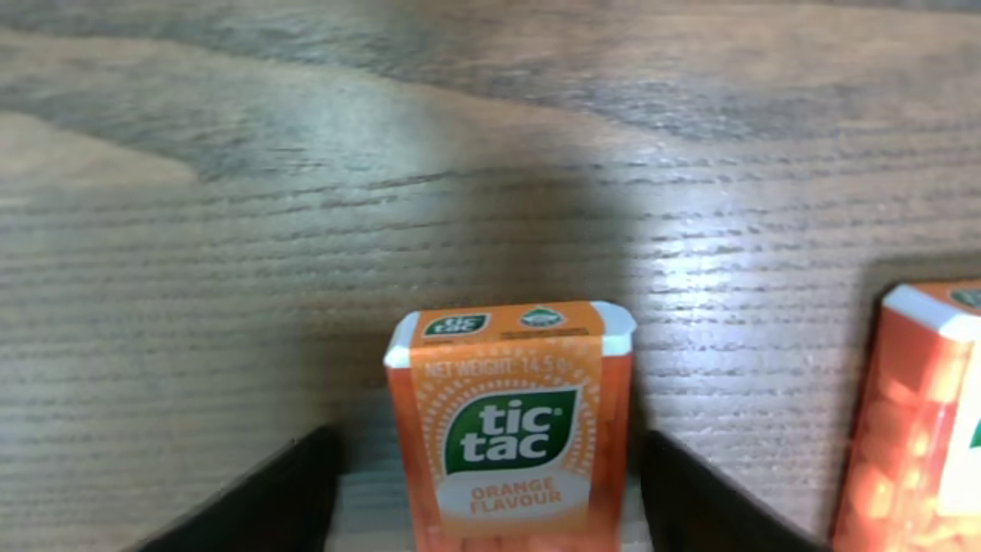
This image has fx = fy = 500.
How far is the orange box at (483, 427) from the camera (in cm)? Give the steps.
Physical span ≈ 3.7 cm
Endpoints: (399, 427), (626, 427)
Span in pixels = 626 - 399 = 227 px
Distance from the camera = focal length × physical span / span in pixels = 500 × 3.7 / 227 = 8.1 cm
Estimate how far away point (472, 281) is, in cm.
8.8
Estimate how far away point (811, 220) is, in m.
0.084
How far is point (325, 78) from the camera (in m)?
0.078
